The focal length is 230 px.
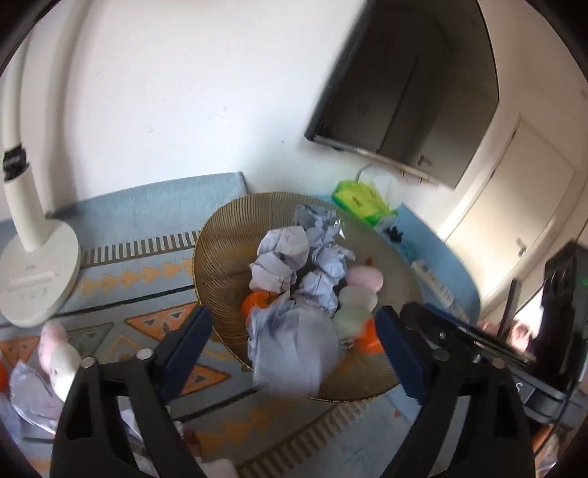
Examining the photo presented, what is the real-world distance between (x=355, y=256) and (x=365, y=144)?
17.5 cm

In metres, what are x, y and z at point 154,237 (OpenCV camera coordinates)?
(-0.177, -0.010, 0.255)

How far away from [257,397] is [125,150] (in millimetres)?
325

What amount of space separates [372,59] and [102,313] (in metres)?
0.419

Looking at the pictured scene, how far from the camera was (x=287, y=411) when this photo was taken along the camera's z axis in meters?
0.170

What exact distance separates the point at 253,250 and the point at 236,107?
7.94 inches

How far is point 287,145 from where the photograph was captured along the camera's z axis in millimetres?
366

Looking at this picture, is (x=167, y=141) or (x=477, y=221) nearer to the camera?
(x=167, y=141)

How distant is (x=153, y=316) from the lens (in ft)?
0.614

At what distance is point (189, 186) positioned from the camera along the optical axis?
1.009 ft

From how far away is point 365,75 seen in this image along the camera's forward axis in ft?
0.698

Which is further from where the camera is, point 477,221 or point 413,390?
point 477,221

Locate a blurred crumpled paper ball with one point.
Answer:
[290, 342]

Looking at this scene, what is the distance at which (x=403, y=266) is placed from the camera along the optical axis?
285mm

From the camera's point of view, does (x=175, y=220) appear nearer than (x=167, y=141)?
No

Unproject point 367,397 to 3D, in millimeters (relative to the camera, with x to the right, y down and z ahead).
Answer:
(58, 116, 138)

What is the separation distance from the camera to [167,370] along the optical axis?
0.203 ft

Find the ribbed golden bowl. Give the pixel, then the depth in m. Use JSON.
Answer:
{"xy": [221, 254], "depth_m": 0.230}

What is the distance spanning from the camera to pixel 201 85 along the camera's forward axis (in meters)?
0.216
